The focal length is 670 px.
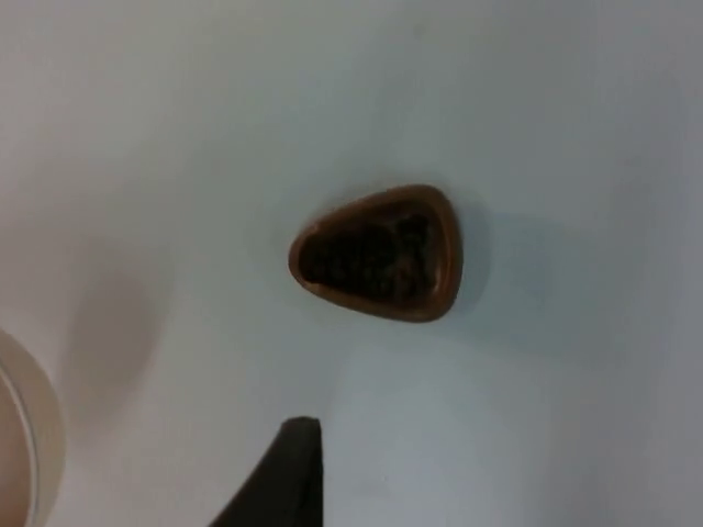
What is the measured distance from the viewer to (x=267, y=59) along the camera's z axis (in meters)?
0.40

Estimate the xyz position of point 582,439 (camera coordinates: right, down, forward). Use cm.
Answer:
(12.4, 8.4, 35.9)

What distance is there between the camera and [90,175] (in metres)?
0.41

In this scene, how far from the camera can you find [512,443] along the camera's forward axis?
364 millimetres

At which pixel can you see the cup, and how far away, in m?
[379, 253], 0.363 m

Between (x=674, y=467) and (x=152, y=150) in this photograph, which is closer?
(x=674, y=467)

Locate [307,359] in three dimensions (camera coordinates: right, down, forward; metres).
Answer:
(-0.025, 0.044, 0.382)

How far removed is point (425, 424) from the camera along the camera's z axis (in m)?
0.37

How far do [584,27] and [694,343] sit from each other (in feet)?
0.60

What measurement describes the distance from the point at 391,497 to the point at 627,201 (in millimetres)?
207

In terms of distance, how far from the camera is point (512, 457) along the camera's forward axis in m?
0.36

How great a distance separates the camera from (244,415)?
0.38m

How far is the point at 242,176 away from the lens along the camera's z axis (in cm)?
39.7

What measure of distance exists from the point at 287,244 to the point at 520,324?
139 mm

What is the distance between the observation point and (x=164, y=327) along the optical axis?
0.39 m

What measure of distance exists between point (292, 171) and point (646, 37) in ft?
0.69

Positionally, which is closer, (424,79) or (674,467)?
(674,467)
